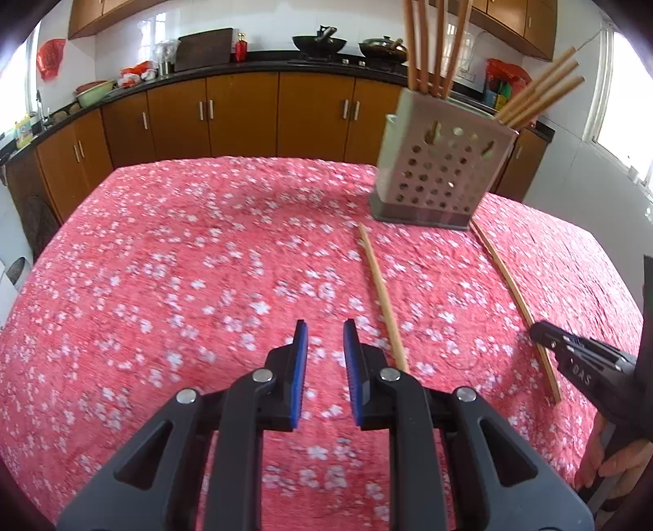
Out of pixel [283, 93] and pixel [189, 358], which one is the farther away? Use a full sentence. Answer: Out of pixel [283, 93] and pixel [189, 358], the one further from the camera is pixel [283, 93].
Out of pixel [129, 313] and pixel [176, 157], which one is the farther away? Use a full sentence. Answer: Out of pixel [129, 313] and pixel [176, 157], the one further from the camera is pixel [176, 157].
Out of pixel [329, 59] and pixel [514, 425], which one is the farther away? Use a full sentence. Answer: Out of pixel [329, 59] and pixel [514, 425], the one further from the camera is pixel [329, 59].
Is pixel [293, 139] in excess of 80in from the lens? (yes/no) Answer: no
